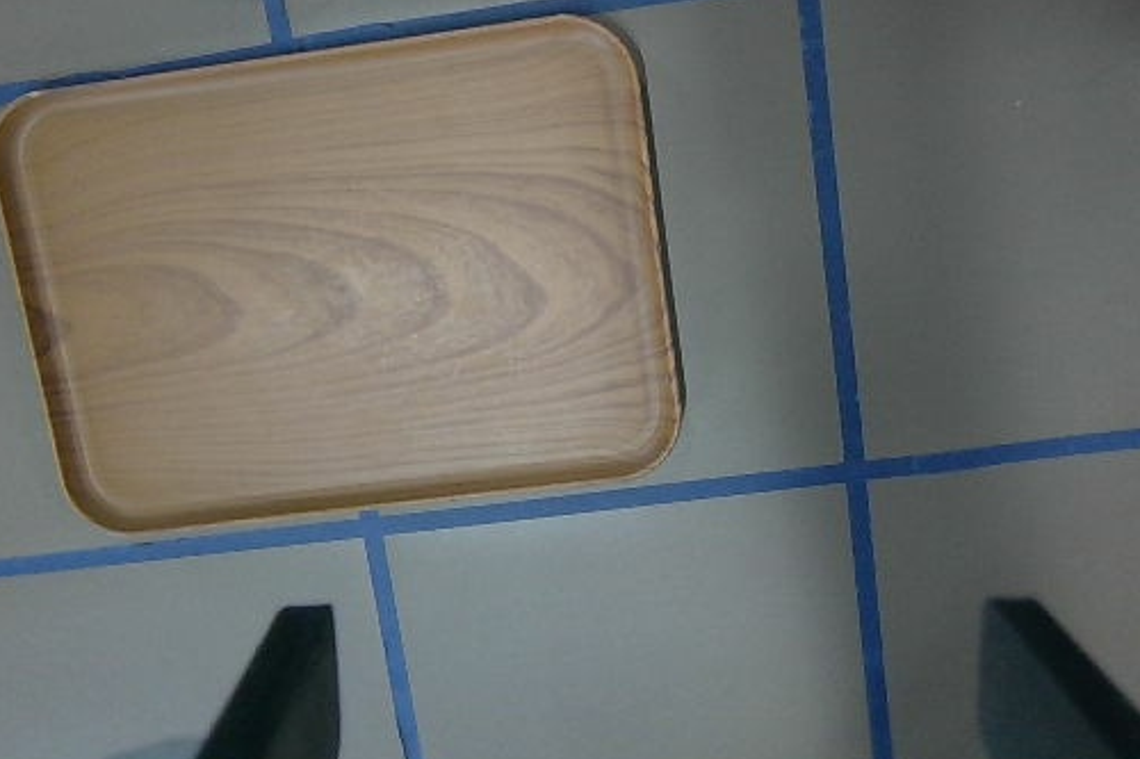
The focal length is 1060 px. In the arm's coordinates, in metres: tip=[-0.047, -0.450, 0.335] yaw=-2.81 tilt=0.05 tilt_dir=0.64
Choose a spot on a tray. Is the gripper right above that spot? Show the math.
Tray: pixel (347, 279)
Going straight down, the gripper lands at: (636, 278)
Error right in the image ≈ -0.138 m
Error up in the image ≈ 0.001 m
Image right, in the arm's axes = (cos(yaw), sin(yaw)) = (cos(-2.81), sin(-2.81)) = (-0.946, -0.326)
Image up, in the arm's axes = (-sin(yaw), cos(yaw)) = (0.326, -0.946)
Move = error right × image right + error up × image up = -0.138 × (-0.946, -0.326) + 0.001 × (0.326, -0.946) = (0.131, 0.044) m
Target = tip + move = (-0.047, -0.450) + (0.131, 0.044) = (0.084, -0.406) m
Length of the move = √(0.131² + 0.044²) = 0.138 m
Lined up (within 0.02 m)? 0.138 ≥ 0.02, so no
